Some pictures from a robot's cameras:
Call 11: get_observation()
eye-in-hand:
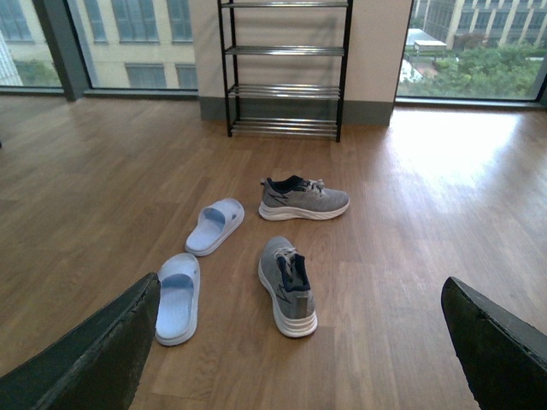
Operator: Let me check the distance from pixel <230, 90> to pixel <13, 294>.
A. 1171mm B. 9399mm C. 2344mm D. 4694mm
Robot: A. 1171mm
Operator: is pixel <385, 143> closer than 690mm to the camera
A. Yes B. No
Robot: B. No
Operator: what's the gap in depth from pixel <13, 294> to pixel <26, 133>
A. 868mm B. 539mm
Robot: A. 868mm
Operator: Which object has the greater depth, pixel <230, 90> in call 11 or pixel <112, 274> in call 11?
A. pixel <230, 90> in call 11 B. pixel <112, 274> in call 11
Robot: A. pixel <230, 90> in call 11
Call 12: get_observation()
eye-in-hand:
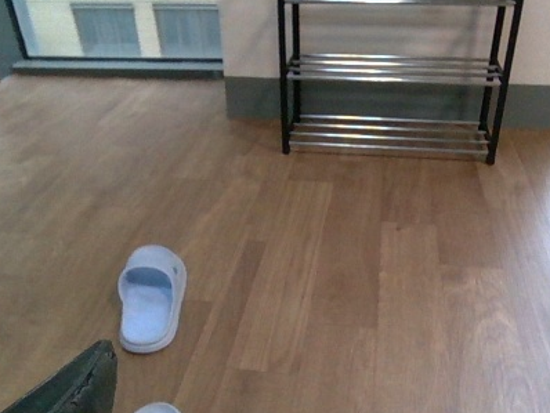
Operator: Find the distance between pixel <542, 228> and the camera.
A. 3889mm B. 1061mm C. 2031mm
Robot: B. 1061mm
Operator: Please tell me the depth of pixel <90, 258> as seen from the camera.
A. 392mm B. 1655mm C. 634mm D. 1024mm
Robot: D. 1024mm
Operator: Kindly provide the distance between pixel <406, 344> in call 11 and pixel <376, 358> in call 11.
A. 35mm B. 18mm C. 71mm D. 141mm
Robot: C. 71mm
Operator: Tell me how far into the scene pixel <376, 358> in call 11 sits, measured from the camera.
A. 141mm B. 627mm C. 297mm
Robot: B. 627mm
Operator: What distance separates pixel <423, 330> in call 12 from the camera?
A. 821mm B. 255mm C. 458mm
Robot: A. 821mm
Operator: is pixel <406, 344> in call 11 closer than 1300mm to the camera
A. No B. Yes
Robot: B. Yes
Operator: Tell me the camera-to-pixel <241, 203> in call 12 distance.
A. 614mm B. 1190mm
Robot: B. 1190mm
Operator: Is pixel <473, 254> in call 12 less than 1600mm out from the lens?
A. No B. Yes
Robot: B. Yes
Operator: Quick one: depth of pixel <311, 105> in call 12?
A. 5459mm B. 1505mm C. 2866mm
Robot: B. 1505mm
